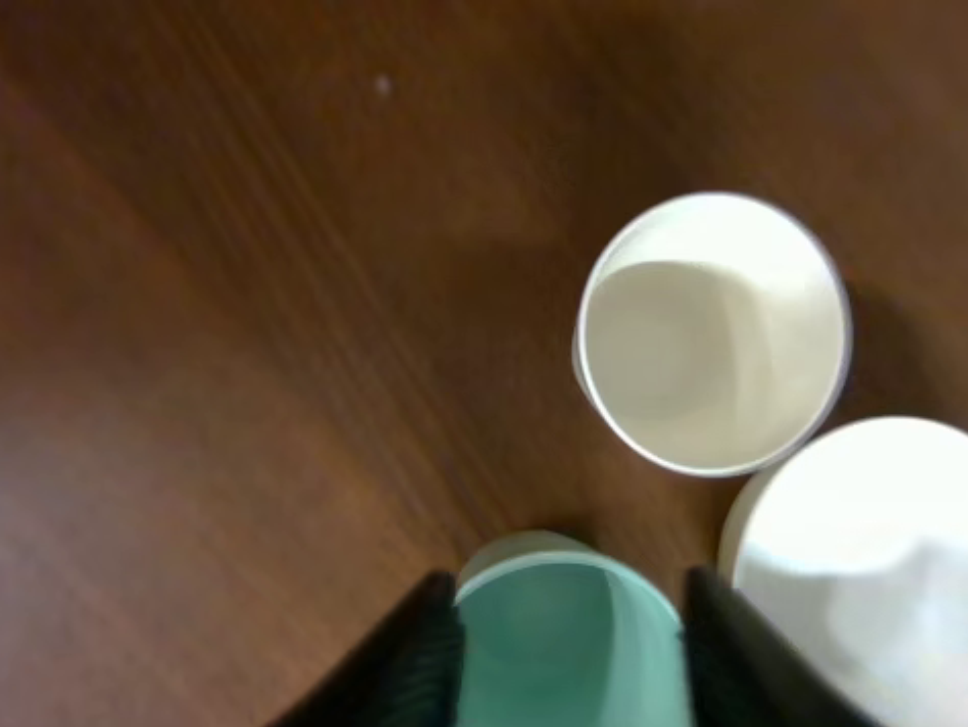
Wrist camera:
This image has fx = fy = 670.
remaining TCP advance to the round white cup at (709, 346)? 177mm
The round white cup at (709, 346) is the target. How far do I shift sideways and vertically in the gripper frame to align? 54mm right, 39mm down
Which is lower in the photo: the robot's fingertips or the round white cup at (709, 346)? the robot's fingertips
